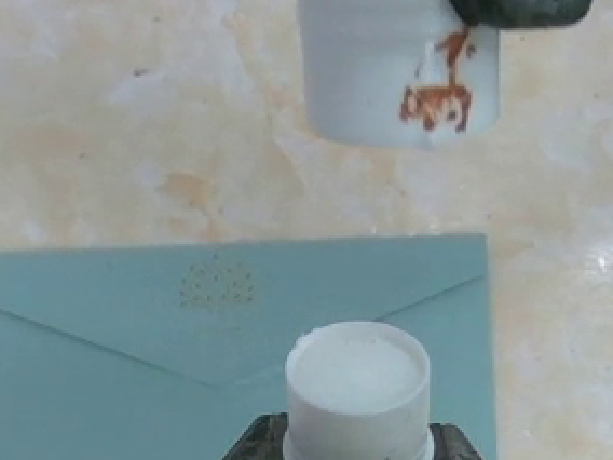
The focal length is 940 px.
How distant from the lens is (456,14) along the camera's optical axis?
8.4 cm

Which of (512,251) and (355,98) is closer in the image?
(355,98)

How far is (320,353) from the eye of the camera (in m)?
0.113

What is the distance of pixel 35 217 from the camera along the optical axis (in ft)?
1.324

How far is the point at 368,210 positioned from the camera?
391mm

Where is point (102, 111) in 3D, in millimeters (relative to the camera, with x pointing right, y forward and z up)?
(-87, 415, 50)

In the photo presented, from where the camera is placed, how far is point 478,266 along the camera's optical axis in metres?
0.378

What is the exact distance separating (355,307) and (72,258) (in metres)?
0.120

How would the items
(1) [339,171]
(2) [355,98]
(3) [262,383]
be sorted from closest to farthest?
(2) [355,98] → (3) [262,383] → (1) [339,171]

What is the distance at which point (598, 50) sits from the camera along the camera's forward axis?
0.403m

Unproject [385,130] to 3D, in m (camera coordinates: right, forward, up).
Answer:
(0.007, 0.088, 0.009)

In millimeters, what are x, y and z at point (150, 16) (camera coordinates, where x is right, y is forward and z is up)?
(-68, 427, 93)

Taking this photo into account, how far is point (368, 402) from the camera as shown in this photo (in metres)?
0.105

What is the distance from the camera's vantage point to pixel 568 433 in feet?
1.170

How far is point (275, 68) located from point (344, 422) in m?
0.323

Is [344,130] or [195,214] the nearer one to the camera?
[344,130]

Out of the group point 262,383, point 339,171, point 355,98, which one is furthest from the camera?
point 339,171

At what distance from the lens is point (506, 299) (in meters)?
0.375

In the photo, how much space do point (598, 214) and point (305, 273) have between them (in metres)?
0.123

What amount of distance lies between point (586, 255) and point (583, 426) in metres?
0.070

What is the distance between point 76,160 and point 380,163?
5.12 inches

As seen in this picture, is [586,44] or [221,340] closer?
[221,340]

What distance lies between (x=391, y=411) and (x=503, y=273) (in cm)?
28.3
